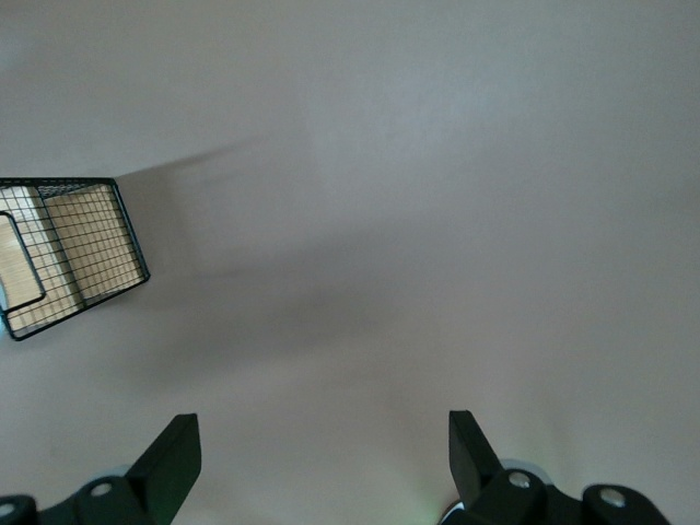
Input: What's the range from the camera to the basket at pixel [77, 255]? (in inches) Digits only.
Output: 21.8
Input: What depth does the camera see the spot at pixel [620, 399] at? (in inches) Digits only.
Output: 25.2
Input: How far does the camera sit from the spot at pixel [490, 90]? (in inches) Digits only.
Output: 21.9
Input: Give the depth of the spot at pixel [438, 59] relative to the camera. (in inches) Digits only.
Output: 21.8
